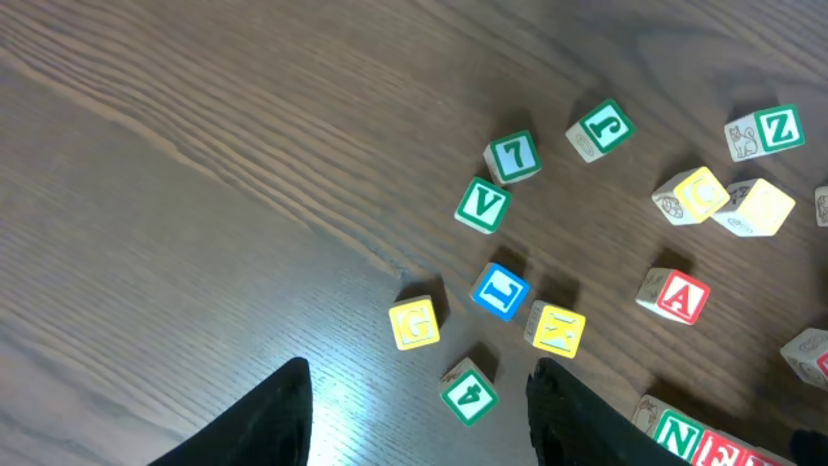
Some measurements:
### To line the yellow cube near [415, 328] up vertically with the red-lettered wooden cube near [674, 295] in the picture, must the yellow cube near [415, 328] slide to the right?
Yes

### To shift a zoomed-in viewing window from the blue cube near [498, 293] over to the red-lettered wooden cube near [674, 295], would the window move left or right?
Right

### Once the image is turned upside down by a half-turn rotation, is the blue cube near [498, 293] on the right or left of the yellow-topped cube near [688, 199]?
Right

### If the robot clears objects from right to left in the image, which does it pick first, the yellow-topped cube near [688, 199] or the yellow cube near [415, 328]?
The yellow-topped cube

